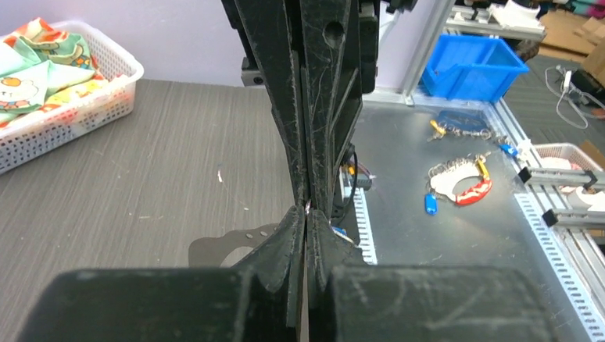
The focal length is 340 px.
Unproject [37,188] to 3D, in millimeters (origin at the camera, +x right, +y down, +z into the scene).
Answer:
(-456, 30, 584)

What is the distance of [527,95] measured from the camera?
2.56 metres

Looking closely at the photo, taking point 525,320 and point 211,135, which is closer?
point 525,320

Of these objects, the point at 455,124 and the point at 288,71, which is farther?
the point at 455,124

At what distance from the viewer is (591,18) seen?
3738mm

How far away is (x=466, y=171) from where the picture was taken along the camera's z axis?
0.73 m

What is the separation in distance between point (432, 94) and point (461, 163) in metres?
0.24

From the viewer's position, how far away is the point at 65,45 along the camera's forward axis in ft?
2.32

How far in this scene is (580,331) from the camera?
0.53 metres

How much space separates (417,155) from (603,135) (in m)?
2.47

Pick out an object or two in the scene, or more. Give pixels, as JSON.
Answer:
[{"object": "blue-headed key", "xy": [340, 233]}, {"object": "blue bin", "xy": [471, 65]}]

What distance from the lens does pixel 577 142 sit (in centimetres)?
223.5

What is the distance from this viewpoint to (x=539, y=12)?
122.3cm

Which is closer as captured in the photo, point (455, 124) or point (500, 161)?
point (500, 161)

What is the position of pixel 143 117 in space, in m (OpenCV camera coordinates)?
(-0.340, -0.115, 0.727)

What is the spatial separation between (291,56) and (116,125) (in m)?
0.68

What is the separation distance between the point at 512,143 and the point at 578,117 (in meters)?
2.26

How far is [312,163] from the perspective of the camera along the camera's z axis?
0.15 metres
